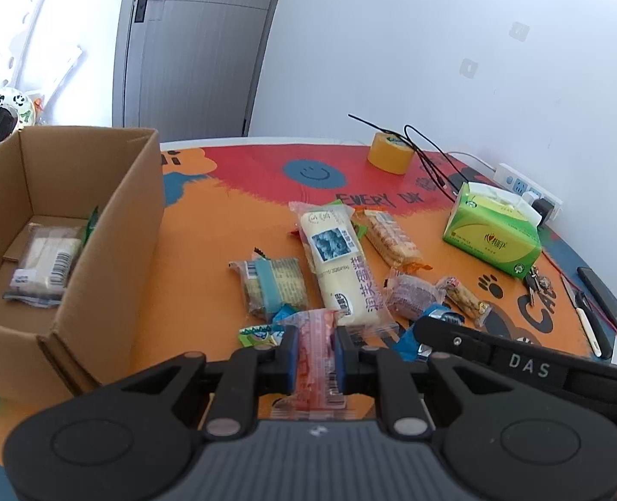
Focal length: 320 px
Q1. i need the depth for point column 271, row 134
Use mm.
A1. 1735 mm.

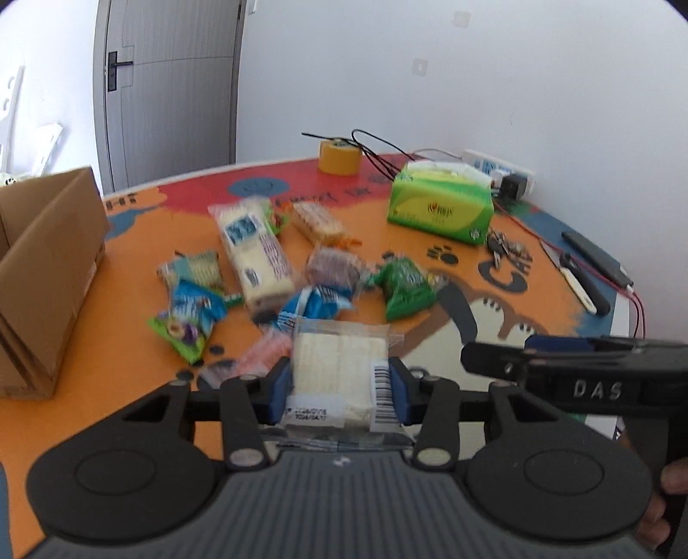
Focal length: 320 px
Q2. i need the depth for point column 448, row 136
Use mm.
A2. 770 mm.

